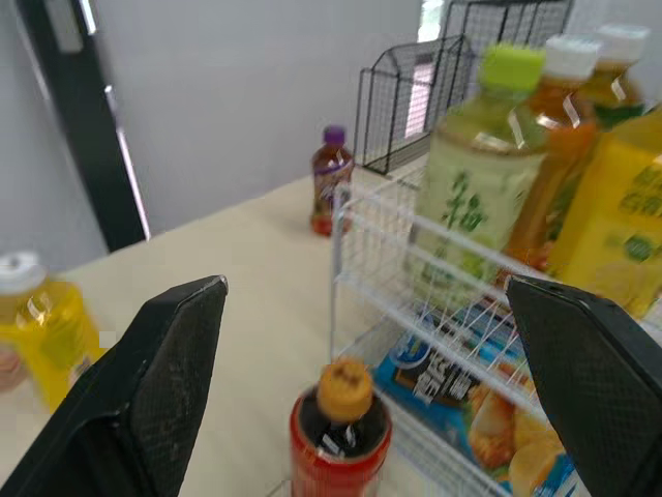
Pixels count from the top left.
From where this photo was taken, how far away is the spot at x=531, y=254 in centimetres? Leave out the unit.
28
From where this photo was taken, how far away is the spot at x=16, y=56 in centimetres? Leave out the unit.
52
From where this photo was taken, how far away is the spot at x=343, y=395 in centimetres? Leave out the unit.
21
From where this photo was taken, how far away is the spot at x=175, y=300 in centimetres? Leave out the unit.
8
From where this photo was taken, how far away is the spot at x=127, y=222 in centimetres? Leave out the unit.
71
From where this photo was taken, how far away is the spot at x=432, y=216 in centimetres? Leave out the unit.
24
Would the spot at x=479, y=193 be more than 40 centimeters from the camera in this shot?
no
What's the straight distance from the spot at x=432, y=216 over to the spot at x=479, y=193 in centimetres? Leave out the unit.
3
